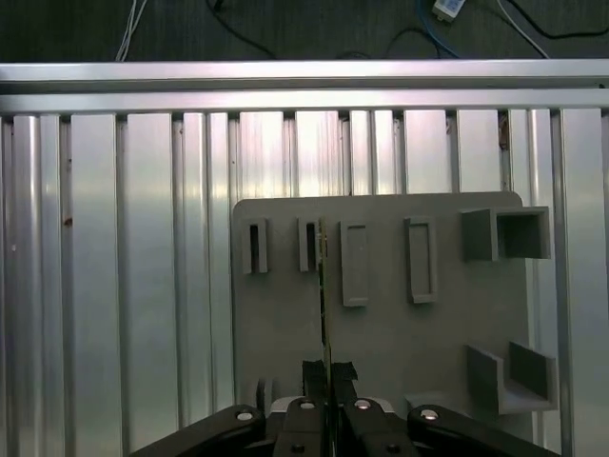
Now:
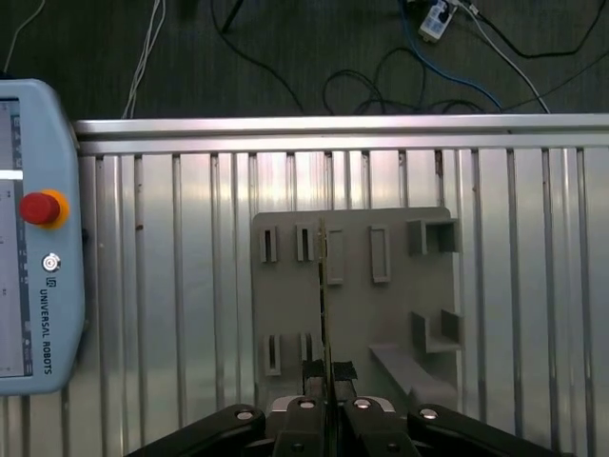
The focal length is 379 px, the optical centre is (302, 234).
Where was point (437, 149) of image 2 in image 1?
[501, 110]
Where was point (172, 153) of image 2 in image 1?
[116, 113]
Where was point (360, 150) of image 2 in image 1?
[390, 110]
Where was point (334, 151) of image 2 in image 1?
[353, 111]
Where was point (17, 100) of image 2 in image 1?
out of view
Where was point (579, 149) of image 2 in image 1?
out of view
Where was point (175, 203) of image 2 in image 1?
[120, 186]
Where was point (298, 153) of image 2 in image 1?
[300, 114]
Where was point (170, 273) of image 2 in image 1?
[112, 289]
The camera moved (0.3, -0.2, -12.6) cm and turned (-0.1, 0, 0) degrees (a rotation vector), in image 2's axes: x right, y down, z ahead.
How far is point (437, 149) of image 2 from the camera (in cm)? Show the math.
Match in image 1: (501, 110)
Lens distortion: small
Without the rotation = (501, 110) rotated by (0.1, 0, 0) degrees = (501, 109)
Parallax in x = 501 − 437 = 64 px
Pixels from centre = 501 − 302 = 199 px
Depth = (focal length × move right − pixels from centre × move ahead) ÷ parallax = (379 × 0.3 − 199 × (-12.6)) ÷ 64 = (113.7 − (-2507.4)) ÷ 64 = 2621.1 ÷ 64 = 41.0 cm
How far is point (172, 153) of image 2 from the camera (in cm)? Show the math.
Match in image 1: (116, 113)
Lens distortion: small
Without the rotation = (116, 113) rotated by (0.1, 0, 0) degrees = (116, 112)
Parallax in x = 116 − 172 = -56 px
Pixels from centre = 116 − 302 = -186 px
Depth = (focal length × move right − pixels from centre × move ahead) ÷ parallax = (379 × 0.3 − (-186) × (-12.6)) ÷ (-56) = (113.7 − 2343.6) ÷ (-56) = -2229.9 ÷ (-56) = 39.8 cm
